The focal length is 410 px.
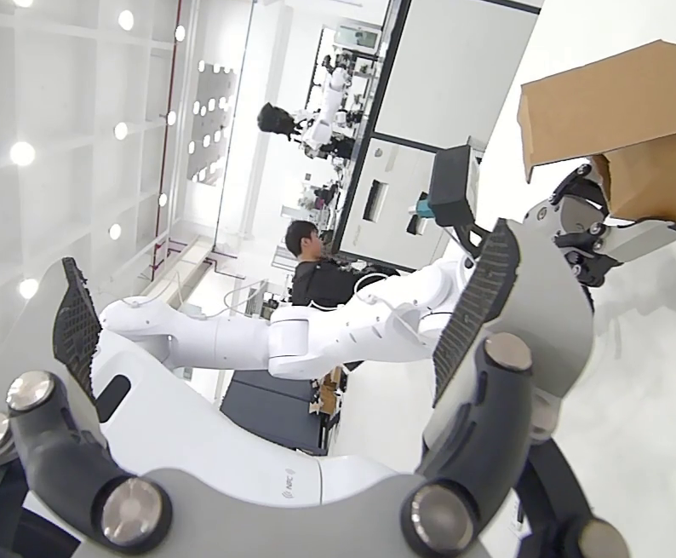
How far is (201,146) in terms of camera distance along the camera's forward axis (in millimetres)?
6270

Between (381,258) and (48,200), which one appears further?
(48,200)

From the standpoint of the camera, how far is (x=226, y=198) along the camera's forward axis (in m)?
6.428

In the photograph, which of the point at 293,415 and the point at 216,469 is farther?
the point at 293,415

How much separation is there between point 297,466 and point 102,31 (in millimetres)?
5744

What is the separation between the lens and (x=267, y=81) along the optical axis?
6071 millimetres

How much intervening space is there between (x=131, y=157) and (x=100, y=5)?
1948mm

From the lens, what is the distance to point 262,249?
21.025 ft

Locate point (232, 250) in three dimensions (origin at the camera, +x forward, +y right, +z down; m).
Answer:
(6.581, -1.804, -0.447)

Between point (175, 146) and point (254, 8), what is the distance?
8.067ft

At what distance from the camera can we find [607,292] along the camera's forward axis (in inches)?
16.56

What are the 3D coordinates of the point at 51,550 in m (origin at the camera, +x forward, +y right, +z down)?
(0.352, -0.257, 0.246)

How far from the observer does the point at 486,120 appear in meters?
1.044

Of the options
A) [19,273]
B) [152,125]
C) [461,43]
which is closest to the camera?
[461,43]

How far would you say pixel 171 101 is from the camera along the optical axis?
591.4 cm

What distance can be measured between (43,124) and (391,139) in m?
4.700

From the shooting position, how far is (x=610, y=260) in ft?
1.116

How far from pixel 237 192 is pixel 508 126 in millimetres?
6090

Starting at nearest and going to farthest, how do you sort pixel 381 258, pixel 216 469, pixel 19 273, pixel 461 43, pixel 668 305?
pixel 668 305 → pixel 216 469 → pixel 461 43 → pixel 381 258 → pixel 19 273

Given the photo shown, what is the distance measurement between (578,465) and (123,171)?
6.205 metres

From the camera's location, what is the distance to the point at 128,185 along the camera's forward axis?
550.9 cm

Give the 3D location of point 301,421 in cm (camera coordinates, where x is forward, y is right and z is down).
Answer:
(575.5, -56.1, 194.0)
